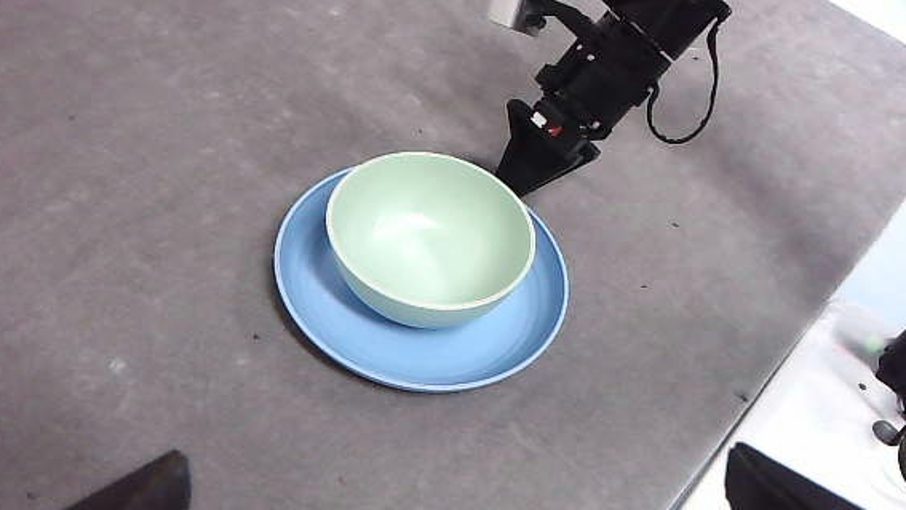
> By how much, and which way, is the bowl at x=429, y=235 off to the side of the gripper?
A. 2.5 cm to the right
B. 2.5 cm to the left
B. 2.5 cm to the left
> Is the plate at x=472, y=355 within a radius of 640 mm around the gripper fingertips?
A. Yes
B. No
A. Yes
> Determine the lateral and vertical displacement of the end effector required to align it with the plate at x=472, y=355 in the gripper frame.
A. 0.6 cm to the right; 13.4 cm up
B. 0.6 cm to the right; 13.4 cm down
B. 0.6 cm to the right; 13.4 cm down
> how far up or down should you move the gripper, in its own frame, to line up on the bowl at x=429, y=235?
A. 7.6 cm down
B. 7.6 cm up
A. 7.6 cm down
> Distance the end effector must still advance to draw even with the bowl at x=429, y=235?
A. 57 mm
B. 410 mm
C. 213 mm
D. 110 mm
B. 410 mm
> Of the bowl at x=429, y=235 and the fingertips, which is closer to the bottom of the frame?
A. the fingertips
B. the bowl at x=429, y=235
A. the fingertips
